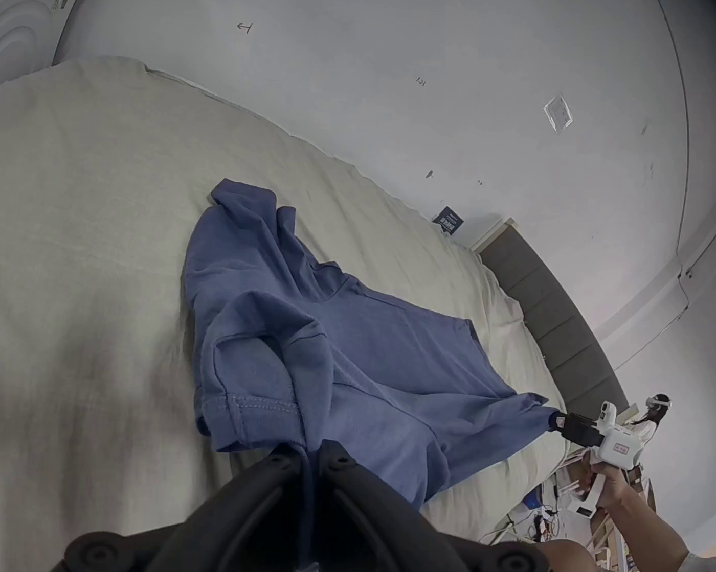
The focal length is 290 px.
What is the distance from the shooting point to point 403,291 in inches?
21.35

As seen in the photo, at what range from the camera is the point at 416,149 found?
1.187 meters

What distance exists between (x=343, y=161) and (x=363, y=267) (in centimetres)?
79.5

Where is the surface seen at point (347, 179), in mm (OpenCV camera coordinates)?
(-25, -325, 852)

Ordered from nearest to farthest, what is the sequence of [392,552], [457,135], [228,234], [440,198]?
[392,552]
[228,234]
[457,135]
[440,198]

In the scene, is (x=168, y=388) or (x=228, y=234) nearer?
(x=168, y=388)

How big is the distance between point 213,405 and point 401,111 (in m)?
1.234

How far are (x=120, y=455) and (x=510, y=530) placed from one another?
71.72 inches

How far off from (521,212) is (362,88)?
3.948ft

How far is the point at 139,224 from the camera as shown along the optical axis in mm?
234

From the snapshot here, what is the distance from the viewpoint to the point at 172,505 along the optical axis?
0.116 m

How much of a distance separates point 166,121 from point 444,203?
1.306 meters

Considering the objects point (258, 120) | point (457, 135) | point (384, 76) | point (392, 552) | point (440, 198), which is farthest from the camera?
point (440, 198)

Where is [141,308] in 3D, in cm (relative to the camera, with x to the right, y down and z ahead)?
(-17.2, 1.4, 18.8)

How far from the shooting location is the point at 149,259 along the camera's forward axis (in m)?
0.220

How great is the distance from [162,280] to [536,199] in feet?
6.301

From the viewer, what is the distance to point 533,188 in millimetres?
1483

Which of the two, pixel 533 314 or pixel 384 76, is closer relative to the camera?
pixel 384 76

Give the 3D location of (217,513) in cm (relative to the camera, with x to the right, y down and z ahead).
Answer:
(-3.3, 5.6, 5.0)

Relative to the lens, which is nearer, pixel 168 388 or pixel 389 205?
pixel 168 388

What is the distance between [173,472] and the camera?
0.431 feet

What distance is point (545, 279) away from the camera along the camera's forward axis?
126.2 centimetres

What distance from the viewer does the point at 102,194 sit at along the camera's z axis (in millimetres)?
218
